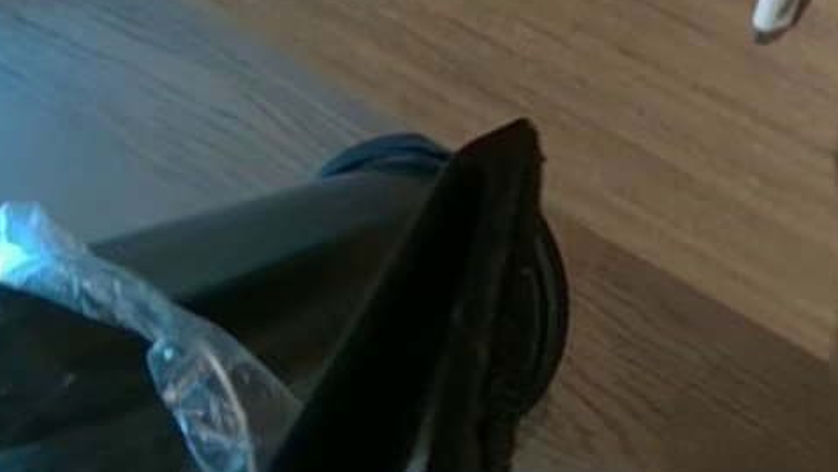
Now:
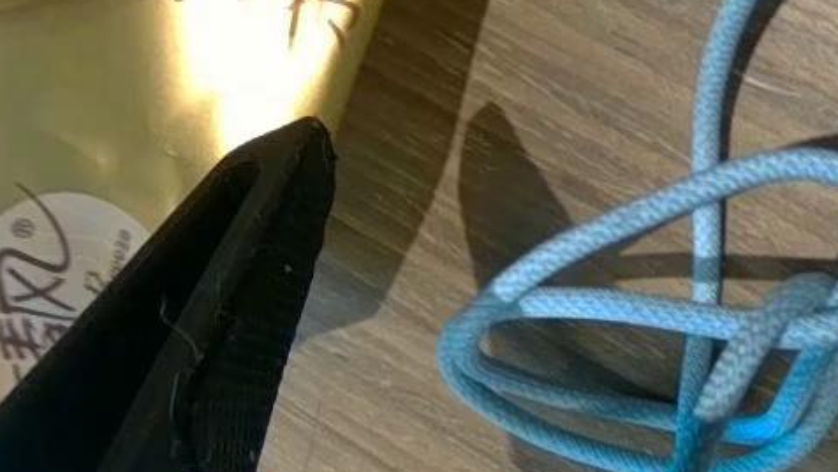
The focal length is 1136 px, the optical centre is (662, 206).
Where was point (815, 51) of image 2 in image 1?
out of view
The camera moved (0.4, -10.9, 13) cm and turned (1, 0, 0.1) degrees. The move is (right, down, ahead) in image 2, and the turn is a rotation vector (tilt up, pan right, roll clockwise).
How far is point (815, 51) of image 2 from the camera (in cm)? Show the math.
Match in image 1: out of view, so can't triangulate
Depth ≈ 14.6 cm
